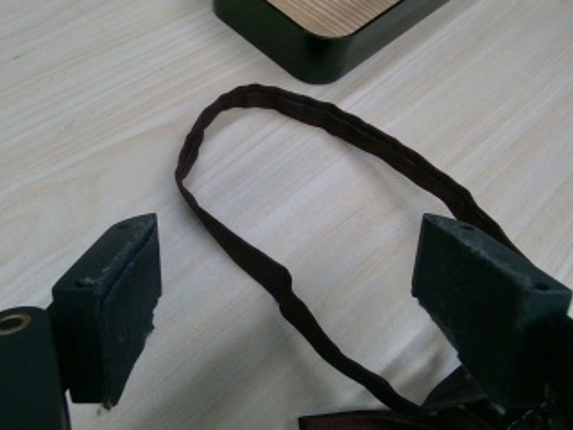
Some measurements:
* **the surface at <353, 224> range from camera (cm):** 17.8
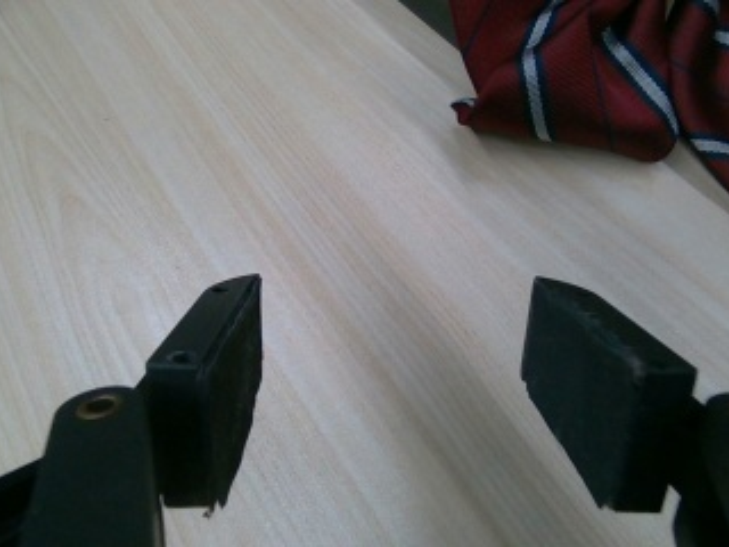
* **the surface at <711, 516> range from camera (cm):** 6.2
